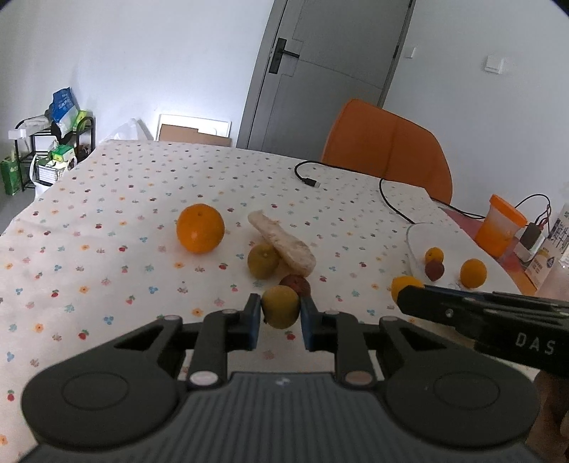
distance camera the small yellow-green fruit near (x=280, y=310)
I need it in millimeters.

138 mm

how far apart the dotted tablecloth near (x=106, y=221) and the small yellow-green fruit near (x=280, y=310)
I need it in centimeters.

19.7 cm

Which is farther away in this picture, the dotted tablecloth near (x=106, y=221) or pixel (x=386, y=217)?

pixel (x=386, y=217)

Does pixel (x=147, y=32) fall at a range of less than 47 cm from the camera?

no

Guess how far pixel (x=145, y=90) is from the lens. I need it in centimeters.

128.9 cm

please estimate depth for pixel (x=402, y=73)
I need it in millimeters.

1358 mm

